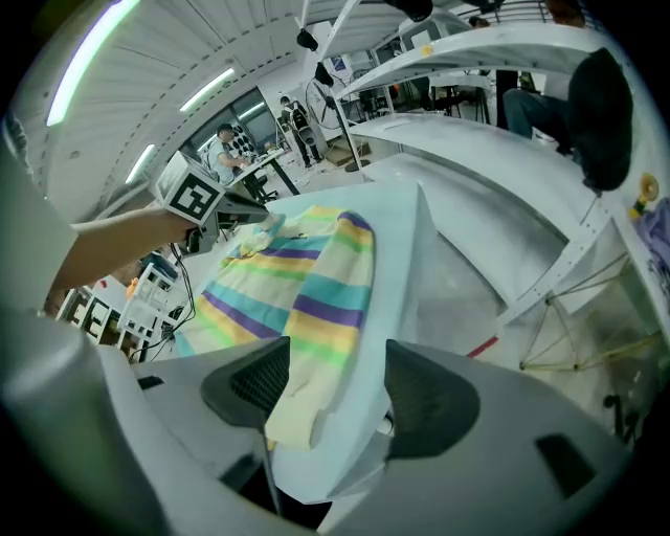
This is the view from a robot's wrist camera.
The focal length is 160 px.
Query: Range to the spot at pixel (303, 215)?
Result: The spot at pixel (303, 215) sits about 407 mm away.
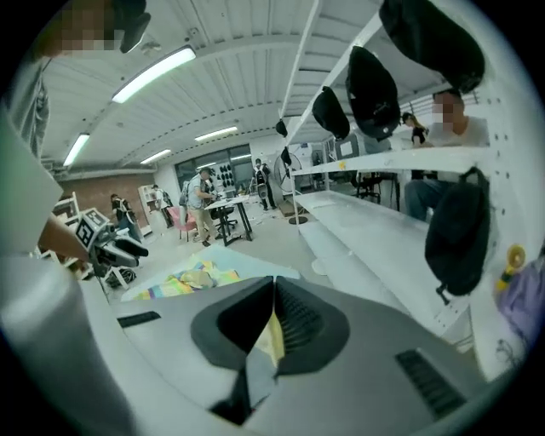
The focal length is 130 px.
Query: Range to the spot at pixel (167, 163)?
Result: The spot at pixel (167, 163) sits about 4315 mm away.
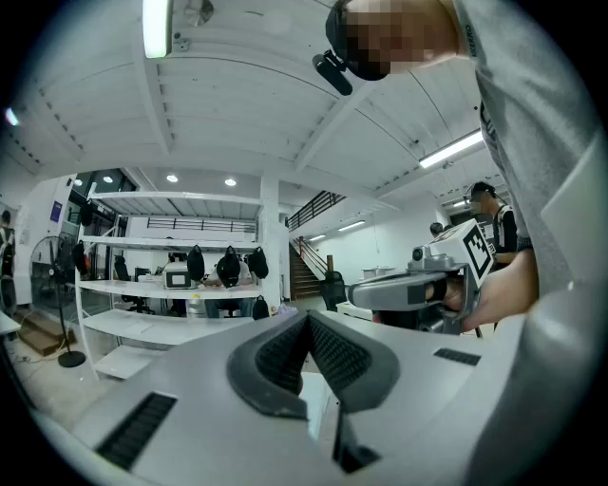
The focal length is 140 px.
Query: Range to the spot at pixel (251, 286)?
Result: The spot at pixel (251, 286) sits about 1400 mm away.
